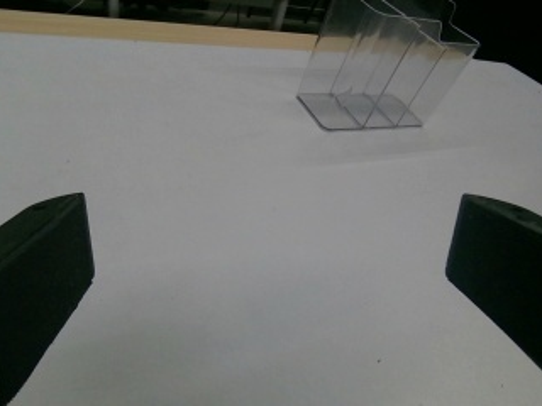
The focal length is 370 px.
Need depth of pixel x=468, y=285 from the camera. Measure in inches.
~3.7 inches
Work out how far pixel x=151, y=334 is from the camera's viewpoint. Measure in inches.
~6.5 inches
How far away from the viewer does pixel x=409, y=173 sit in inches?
~12.6 inches
